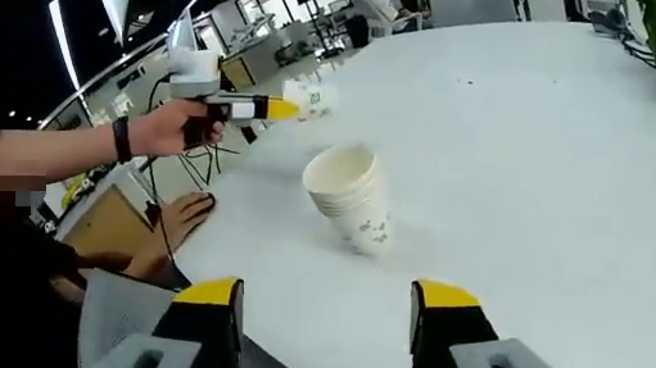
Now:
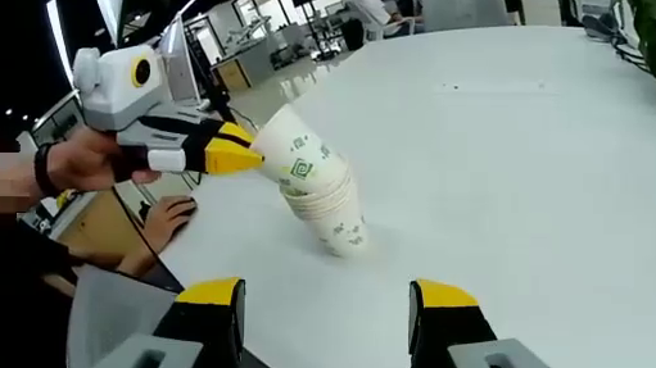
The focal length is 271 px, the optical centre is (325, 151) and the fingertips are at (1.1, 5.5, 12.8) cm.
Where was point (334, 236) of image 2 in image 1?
[359, 234]
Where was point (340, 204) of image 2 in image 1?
[367, 201]
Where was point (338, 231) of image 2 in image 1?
[364, 229]
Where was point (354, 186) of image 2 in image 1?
[381, 182]
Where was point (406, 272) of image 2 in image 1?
[418, 272]
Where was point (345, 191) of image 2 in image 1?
[373, 188]
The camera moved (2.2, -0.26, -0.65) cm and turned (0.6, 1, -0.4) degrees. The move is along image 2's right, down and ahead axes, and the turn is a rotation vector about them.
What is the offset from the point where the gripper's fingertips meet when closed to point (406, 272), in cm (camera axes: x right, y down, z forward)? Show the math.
Match in image 1: (418, 272)
Lens distortion: too large to triangulate
Depth: about 25.1 cm
Right of the camera: about 8.3 cm
Down from the camera: about 12.5 cm
From the fingertips = (right, down, depth) - fingertips = (8.3, 12.5, 25.1) - (1.1, 5.5, 12.8) = (7.2, 7.0, 12.3) cm
Between the fingers? no
